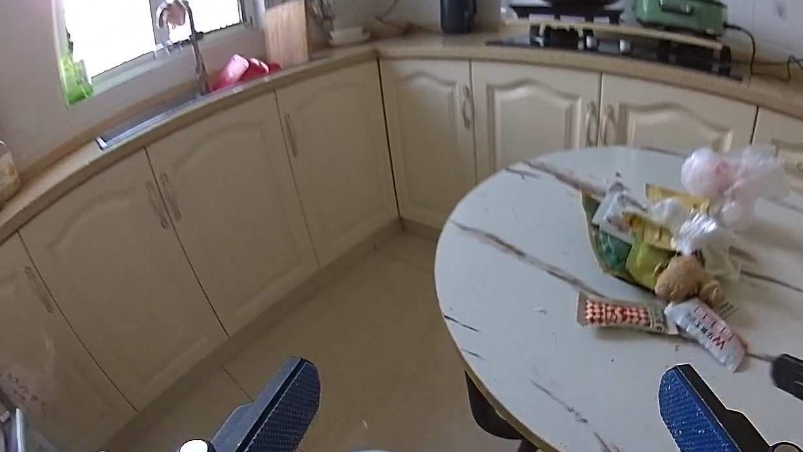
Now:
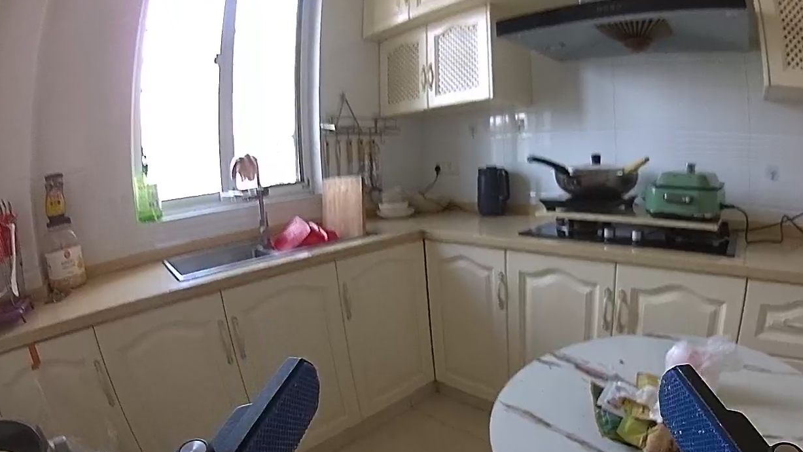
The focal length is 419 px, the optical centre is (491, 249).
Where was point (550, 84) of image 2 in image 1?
out of view
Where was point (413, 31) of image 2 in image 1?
out of view
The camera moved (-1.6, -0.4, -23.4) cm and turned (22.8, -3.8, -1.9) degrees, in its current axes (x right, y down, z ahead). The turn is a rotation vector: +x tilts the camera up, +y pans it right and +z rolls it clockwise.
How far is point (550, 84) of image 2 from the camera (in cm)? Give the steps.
Match in image 1: out of view, so can't triangulate
Depth by eye ≈ 200.5 cm
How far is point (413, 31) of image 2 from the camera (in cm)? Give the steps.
Match in image 1: out of view, so can't triangulate
Depth by eye ≈ 206.7 cm
